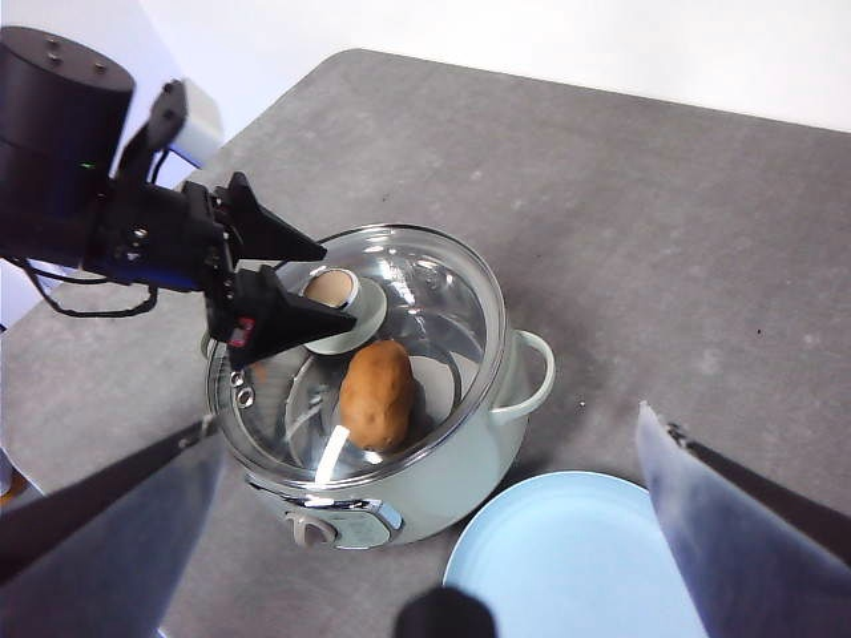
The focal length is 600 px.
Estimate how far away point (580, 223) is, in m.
0.67
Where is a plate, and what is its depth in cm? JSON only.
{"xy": [571, 560], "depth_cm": 45.6}
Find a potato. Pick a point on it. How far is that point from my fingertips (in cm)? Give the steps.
Where the fingertips would meet: at (435, 432), depth ≈ 13.4 cm
Potato: at (378, 391), depth ≈ 46.6 cm
Forward = object depth − fingertip depth = 46.6 − 13.4 = 33.2 cm
Right of the fingertips ≈ -4.5 cm
Down from the fingertips ≈ 3.2 cm
Distance = √(forward² + right² + down²) = √(33.2² + (-4.5)² + 3.2²) = 33.7 cm
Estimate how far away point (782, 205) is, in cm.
61.2
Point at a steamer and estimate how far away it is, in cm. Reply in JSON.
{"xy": [452, 465], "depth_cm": 41.9}
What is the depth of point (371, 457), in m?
0.49
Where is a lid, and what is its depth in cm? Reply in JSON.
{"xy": [439, 298], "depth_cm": 52.9}
